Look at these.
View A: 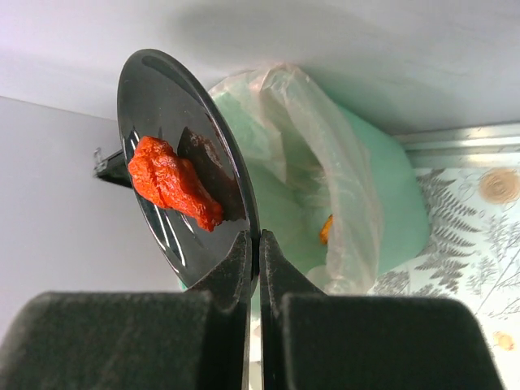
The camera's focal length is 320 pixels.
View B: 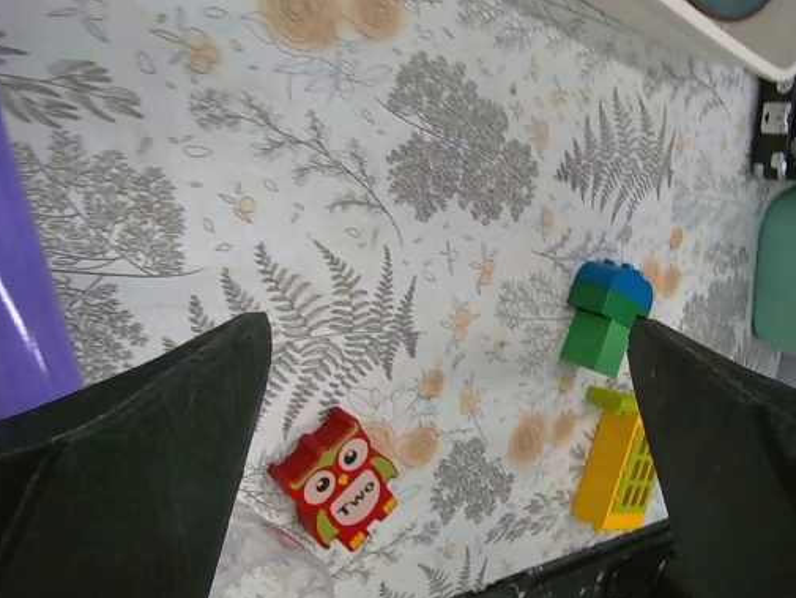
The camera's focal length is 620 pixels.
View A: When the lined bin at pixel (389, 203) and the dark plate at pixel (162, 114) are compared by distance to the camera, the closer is the dark plate.
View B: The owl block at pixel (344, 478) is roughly 5.2 cm across.
